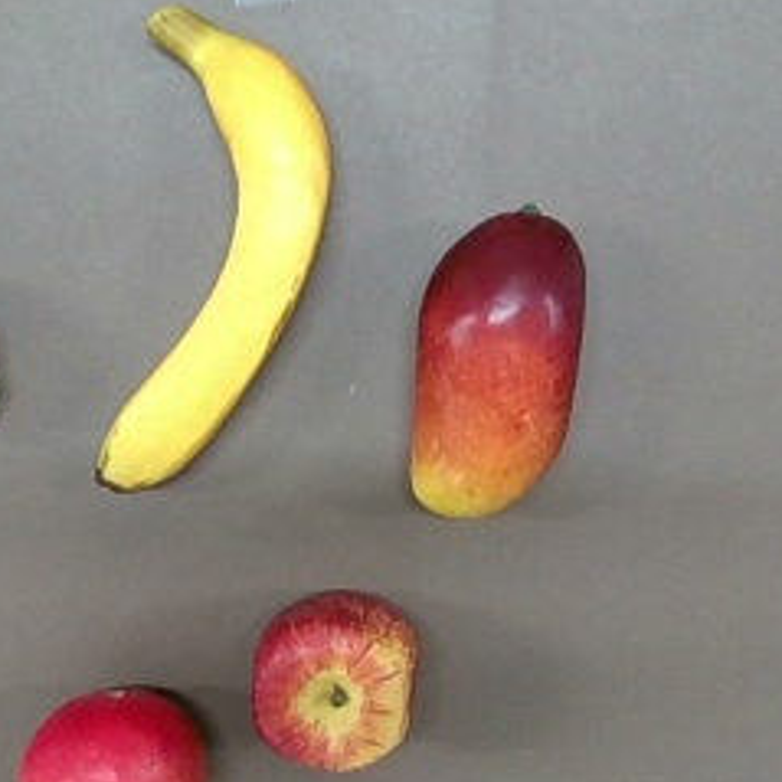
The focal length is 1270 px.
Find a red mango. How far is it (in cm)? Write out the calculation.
Location: (498, 328)
Opposite edges: (488, 511), (508, 214)
Apparent span = sqrt((508 - 488)**2 + (511 - 214)**2) = 298 px
Real span ~ 11.3 cm
Distance from the camera = focal length * real span / apparent span = 1270 * 11.3 / 298 = 48.2 cm
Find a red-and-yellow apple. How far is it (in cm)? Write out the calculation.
Location: (332, 688)
Opposite edges: (322, 766), (344, 590)
Apparent span = sqrt((344 - 322)**2 + (766 - 590)**2) = 177 px
Real span ~ 6.9 cm
Distance from the camera = focal length * real span / apparent span = 1270 * 6.9 / 177 = 49.5 cm
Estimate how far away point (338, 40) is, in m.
0.500
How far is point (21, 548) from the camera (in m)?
0.544
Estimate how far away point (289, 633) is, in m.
0.495
